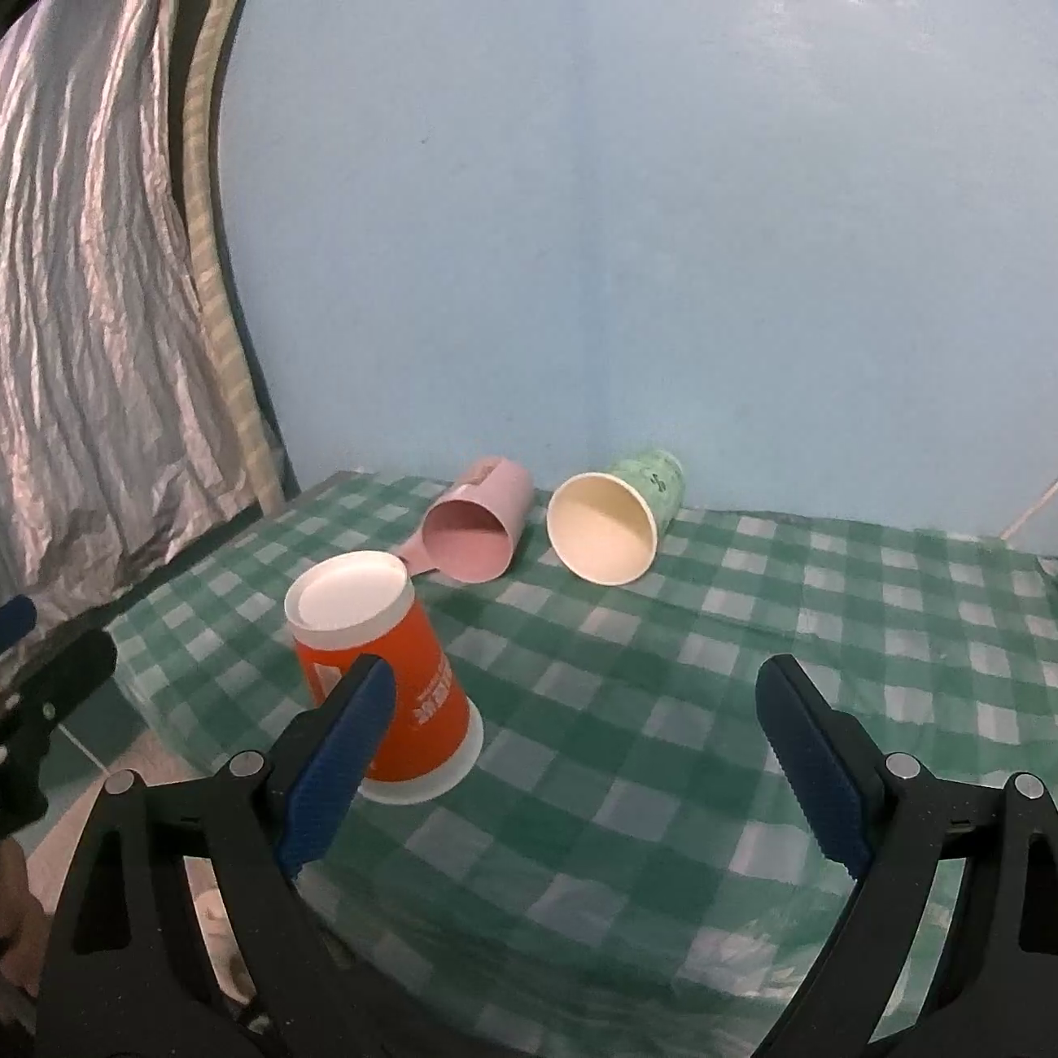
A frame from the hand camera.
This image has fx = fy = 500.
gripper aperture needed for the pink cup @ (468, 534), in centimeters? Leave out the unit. 7
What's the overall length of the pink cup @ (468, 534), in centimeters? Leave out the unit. 11
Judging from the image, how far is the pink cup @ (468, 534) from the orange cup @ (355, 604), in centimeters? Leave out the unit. 22
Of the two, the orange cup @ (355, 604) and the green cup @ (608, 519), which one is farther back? green cup
